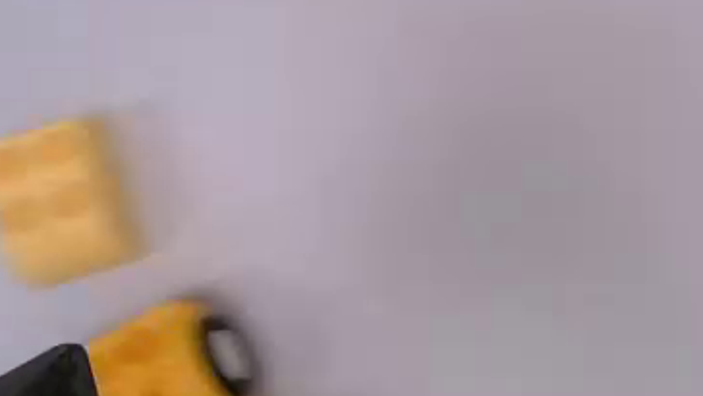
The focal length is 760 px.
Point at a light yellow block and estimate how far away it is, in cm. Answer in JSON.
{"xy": [49, 180], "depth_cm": 21.7}
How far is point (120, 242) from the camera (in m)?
0.23
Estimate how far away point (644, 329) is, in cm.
23.9
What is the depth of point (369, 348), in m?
0.24
